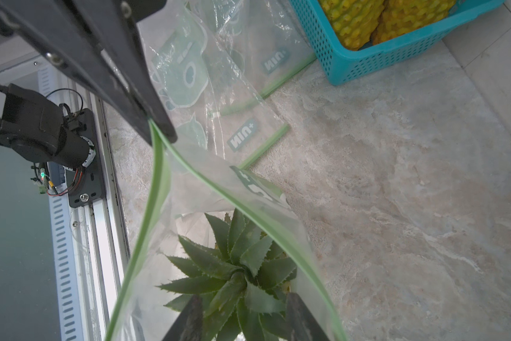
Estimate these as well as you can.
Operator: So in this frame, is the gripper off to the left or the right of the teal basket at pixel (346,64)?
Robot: Left
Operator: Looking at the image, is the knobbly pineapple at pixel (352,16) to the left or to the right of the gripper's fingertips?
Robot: Right
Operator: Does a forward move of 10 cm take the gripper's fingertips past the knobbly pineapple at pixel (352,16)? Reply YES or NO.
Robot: NO
